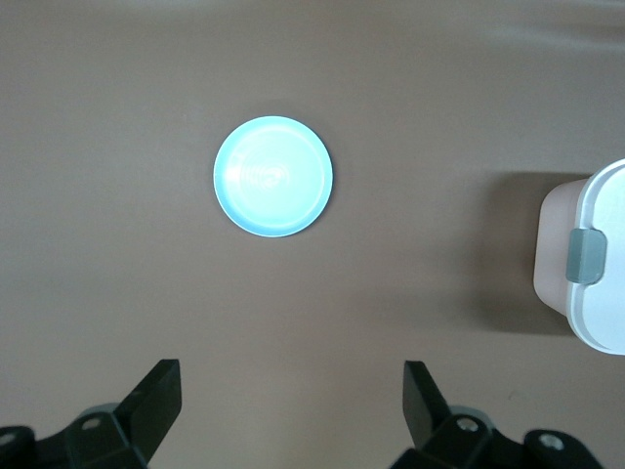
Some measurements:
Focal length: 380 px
Range to the spot at pixel (331,58)?
A) 169.8 centimeters B) 83.1 centimeters C) 118.8 centimeters D) 58.2 centimeters
D)
What distance separates the spot at pixel (331,58) from the spot at pixel (306,419)?
A) 58.9 centimeters B) 107.1 centimeters C) 194.7 centimeters
A)
distance from the spot at pixel (482,347) to the spot at pixel (40,268)?
A) 167.0 centimeters B) 111.7 centimeters C) 74.7 centimeters
C)
I need the actual distance from the spot at pixel (33,60) to the spot at pixel (111,291), not the on-screen one.
A) 39.0 centimeters B) 96.7 centimeters C) 24.8 centimeters D) 61.4 centimeters
A)
